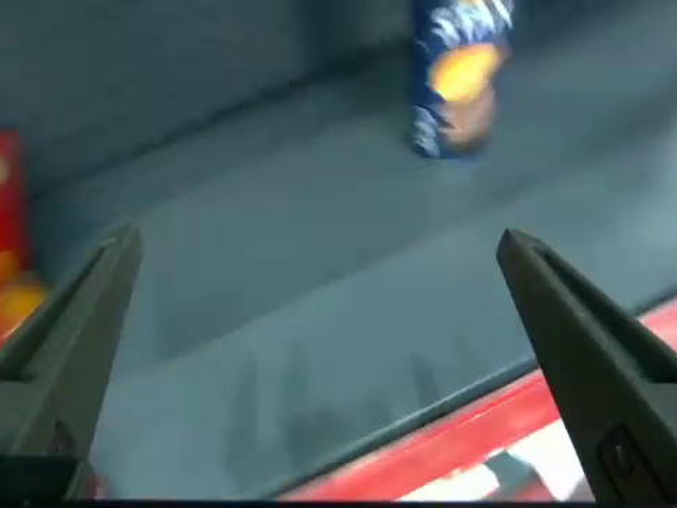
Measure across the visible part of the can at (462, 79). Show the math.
Real span ~ 5.7 cm
Edges: (413, 79), (492, 79)
Span in the image = 492 - 413 = 79 px
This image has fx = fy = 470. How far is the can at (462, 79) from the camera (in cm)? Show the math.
Distance from the camera = focal length * real span / span in the image = 470 * 5.7 / 79 = 33.9 cm
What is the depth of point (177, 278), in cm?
37.6
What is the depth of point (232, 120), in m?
0.42
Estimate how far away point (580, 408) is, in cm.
9.3
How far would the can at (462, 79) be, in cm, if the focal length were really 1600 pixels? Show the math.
Distance from the camera = focal length * real span / span in the image = 1600 * 5.7 / 79 = 115.4 cm
